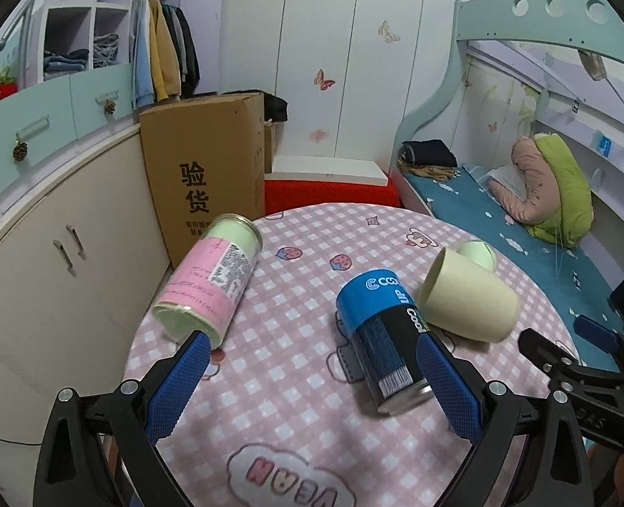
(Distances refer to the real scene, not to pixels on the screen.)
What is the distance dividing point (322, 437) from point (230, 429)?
7.3cm

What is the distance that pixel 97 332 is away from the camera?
610mm

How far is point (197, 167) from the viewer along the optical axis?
875 mm

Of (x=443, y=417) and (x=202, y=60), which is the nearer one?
(x=443, y=417)

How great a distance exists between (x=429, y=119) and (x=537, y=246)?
1012 millimetres

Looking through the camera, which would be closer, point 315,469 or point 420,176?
point 315,469

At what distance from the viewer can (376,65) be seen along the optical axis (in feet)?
3.972

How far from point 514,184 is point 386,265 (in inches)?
56.35

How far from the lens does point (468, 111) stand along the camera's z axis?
1346mm

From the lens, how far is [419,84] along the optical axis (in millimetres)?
1269

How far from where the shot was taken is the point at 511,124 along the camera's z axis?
1.342m

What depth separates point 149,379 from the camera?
70mm

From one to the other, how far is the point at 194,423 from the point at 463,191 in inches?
62.00

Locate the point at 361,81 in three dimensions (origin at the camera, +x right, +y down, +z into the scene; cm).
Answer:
(29.1, -102.3, 128.2)

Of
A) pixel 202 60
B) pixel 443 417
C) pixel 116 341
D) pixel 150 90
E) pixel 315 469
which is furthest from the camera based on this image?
pixel 202 60

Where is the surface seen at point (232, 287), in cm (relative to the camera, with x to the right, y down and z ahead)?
(-7.0, 3.0, 22.2)

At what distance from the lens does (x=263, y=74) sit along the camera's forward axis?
48.55 inches
